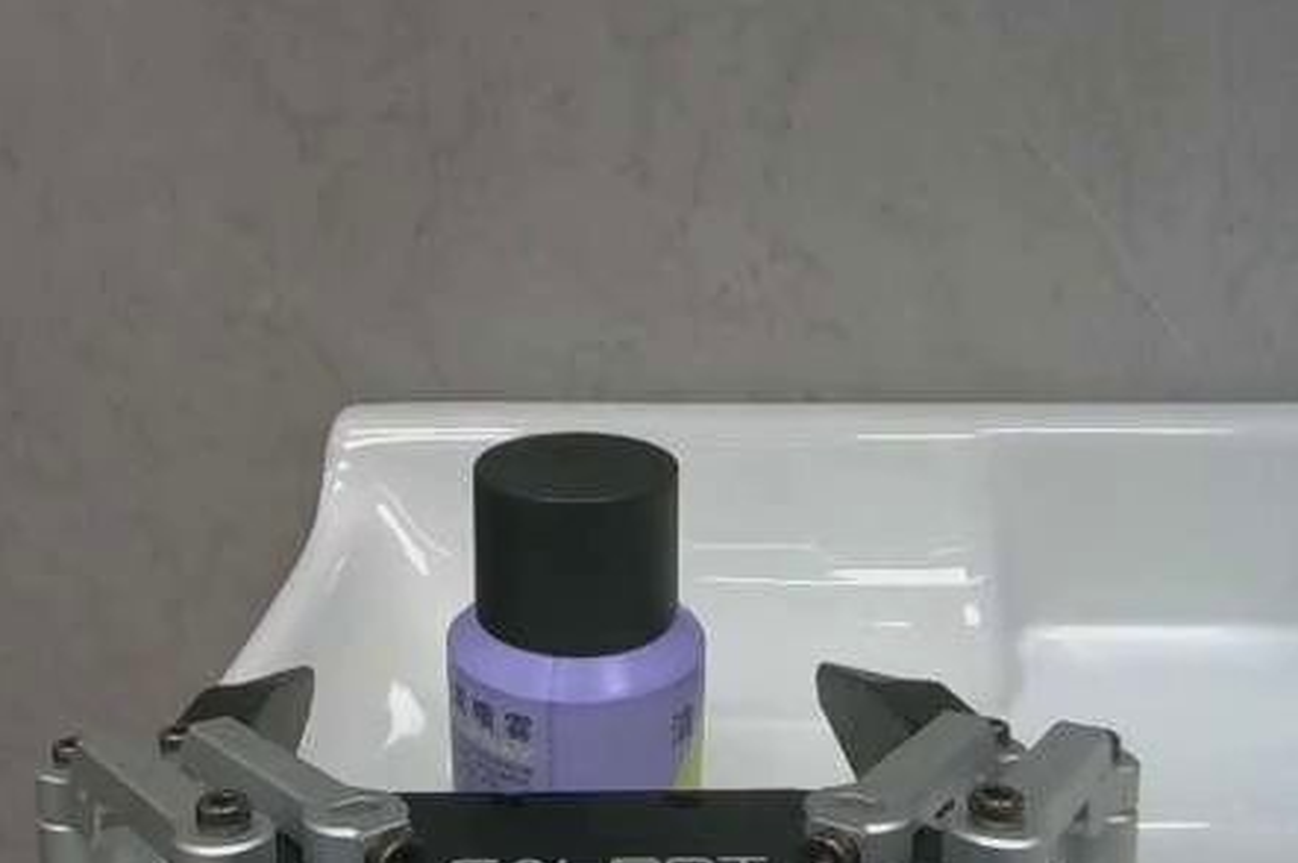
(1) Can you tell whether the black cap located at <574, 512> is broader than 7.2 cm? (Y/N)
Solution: N.
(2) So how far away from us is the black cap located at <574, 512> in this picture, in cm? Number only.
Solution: 17.4
